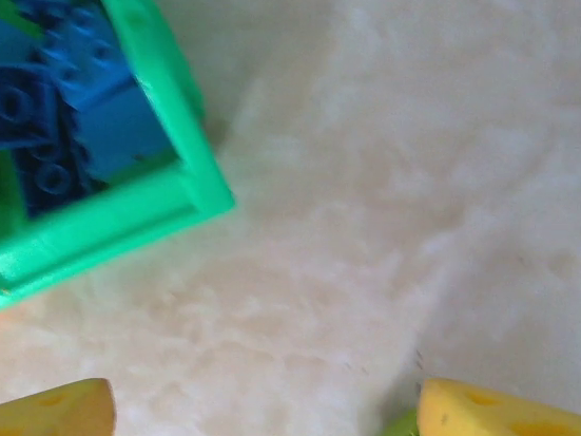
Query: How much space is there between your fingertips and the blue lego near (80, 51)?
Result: 15.6 cm
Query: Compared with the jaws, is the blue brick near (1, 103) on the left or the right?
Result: Left
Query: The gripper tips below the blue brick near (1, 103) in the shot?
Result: Yes
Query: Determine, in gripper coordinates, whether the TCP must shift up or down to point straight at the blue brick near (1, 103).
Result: Up
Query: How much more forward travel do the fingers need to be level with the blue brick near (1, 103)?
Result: 10.0 cm
